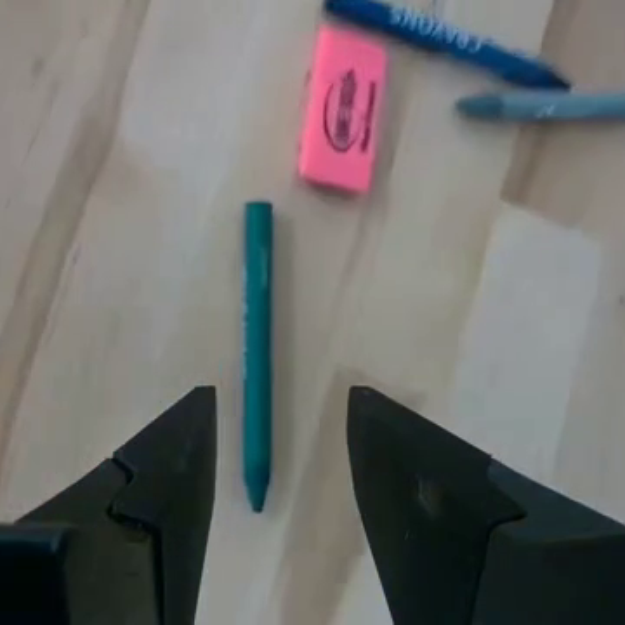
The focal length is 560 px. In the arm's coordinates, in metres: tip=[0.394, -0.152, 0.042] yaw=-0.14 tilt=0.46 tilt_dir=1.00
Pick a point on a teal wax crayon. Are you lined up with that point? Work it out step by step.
Teal wax crayon: pixel (257, 353)
Spot straight below the gripper: (238, 397)
Offset right in the image ≈ 0.005 m
Offset up in the image ≈ 0.013 m
Image right, in the arm's axes = (cos(yaw), sin(yaw)) = (cos(-0.14), sin(-0.14)) = (0.990, -0.140)
Image up, in the arm's axes = (-sin(yaw), cos(yaw)) = (0.140, 0.990)
Move = offset right × image right + offset up × image up = 0.005 × (0.990, -0.140) + 0.013 × (0.140, 0.990) = (0.007, 0.012) m
Goal = tip + move = (0.394, -0.152) + (0.007, 0.012) = (0.401, -0.140) m
Length of the move = √(0.007² + 0.012²) = 0.014 m
Lined up (within 0.02 m)? 0.014 < 0.02, so yes
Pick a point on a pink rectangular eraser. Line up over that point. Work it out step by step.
Pink rectangular eraser: pixel (342, 127)
Spot straight below the gripper: (238, 397)
Offset right in the image ≈ 0.032 m
Offset up in the image ≈ 0.081 m
Image right, in the arm's axes = (cos(yaw), sin(yaw)) = (cos(-0.14), sin(-0.14)) = (0.990, -0.140)
Image up, in the arm's axes = (-sin(yaw), cos(yaw)) = (0.140, 0.990)
Move = offset right × image right + offset up × image up = 0.032 × (0.990, -0.140) + 0.081 × (0.140, 0.990) = (0.043, 0.076) m
Goal = tip + move = (0.394, -0.152) + (0.043, 0.076) = (0.437, -0.076) m
Length of the move = √(0.043² + 0.076²) = 0.087 m
Lined up already (within 0.02 m)? 0.087 ≥ 0.02, so no
